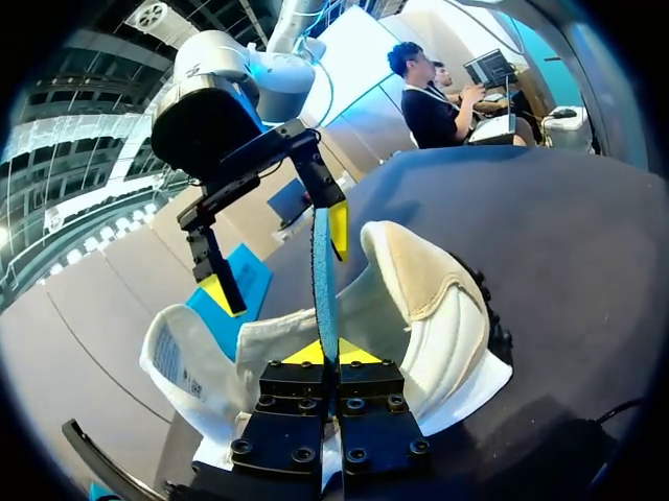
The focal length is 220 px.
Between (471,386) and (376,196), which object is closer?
(471,386)

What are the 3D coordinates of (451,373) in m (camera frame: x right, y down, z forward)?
(0.055, 0.054, 0.081)

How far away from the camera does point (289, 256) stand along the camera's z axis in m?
0.716

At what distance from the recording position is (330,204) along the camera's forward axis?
0.136 metres

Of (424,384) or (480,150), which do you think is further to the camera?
(480,150)

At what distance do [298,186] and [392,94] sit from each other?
1.151 m

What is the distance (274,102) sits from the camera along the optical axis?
0.808ft

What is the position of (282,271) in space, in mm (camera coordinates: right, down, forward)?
(-143, 47, 625)

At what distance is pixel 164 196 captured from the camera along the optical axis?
18.343 feet

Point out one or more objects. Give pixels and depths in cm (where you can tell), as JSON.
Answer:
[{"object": "thin blue insole", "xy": [325, 266]}, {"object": "shoe", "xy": [434, 303], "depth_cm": 8.8}]

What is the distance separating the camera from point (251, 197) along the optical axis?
7.585 ft

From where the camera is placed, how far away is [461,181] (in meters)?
0.319

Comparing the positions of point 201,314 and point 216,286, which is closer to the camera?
point 216,286

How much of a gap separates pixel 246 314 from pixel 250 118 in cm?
41.7

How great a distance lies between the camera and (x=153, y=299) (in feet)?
4.885

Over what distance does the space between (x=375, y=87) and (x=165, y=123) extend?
1858 millimetres

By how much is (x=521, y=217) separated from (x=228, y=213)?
8.892ft

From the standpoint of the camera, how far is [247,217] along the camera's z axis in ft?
7.967
